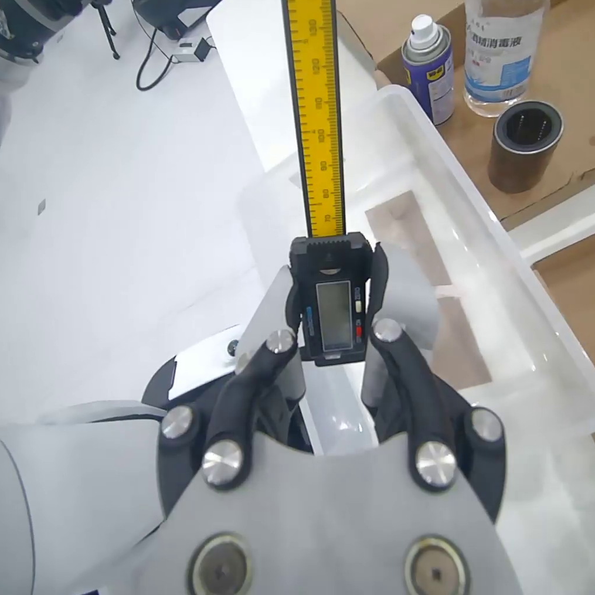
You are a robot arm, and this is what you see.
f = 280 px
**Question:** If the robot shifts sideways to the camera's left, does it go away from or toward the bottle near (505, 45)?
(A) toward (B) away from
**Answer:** B

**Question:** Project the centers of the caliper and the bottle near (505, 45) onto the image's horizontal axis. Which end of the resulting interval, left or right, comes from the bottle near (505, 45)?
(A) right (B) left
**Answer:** A

